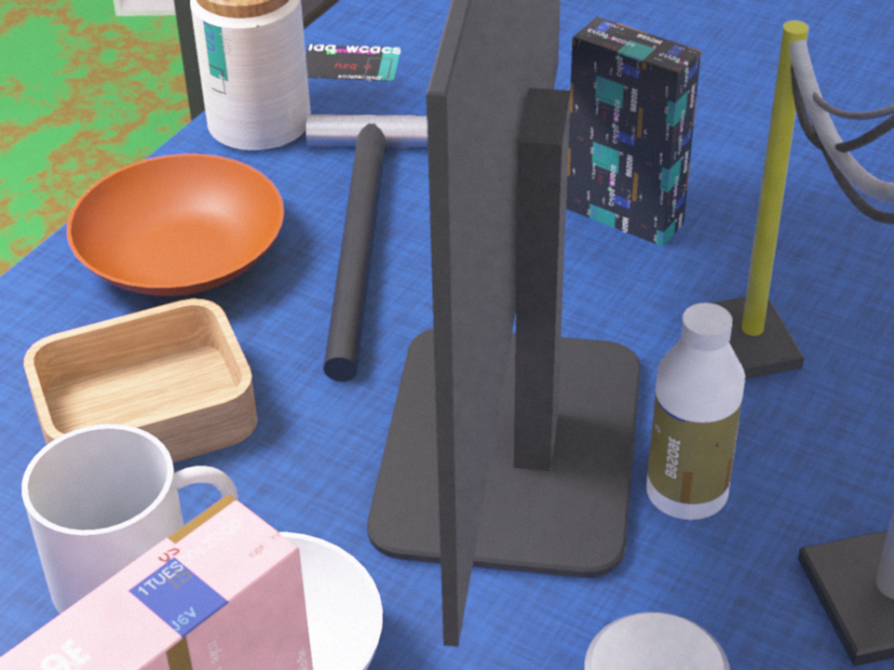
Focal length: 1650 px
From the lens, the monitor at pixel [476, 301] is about 31 inches away.
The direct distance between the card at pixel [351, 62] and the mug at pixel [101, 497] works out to 23 inches.
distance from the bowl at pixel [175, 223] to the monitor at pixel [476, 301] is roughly 23 inches
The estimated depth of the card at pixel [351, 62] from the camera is 59 inches.
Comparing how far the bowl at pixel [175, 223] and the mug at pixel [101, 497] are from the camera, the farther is the bowl.
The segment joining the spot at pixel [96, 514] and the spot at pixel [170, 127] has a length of 74 inches.
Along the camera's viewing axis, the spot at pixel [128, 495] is 42 inches out.
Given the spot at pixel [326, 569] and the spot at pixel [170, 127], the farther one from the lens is the spot at pixel [170, 127].
